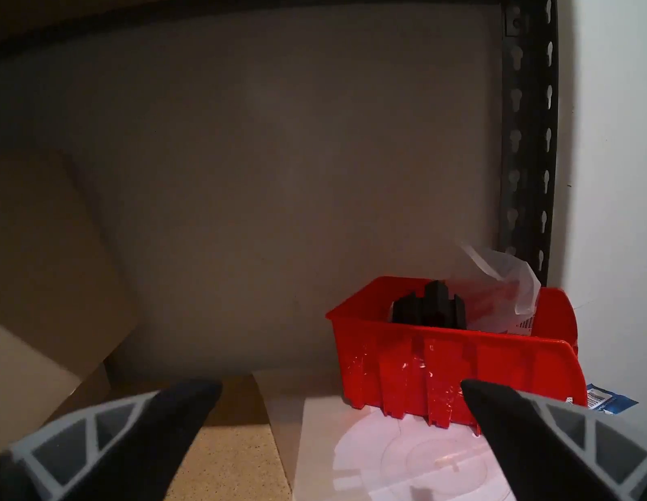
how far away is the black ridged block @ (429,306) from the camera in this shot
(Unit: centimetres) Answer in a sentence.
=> The black ridged block @ (429,306) has a depth from the camera of 23.7 cm.
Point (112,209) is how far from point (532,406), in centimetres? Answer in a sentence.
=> The distance of point (532,406) from point (112,209) is about 41.1 cm.
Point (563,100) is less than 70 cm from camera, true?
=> yes
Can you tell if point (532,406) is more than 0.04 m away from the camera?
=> yes
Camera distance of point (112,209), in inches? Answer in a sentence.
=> The distance between the lens and point (112,209) is 15.4 in.
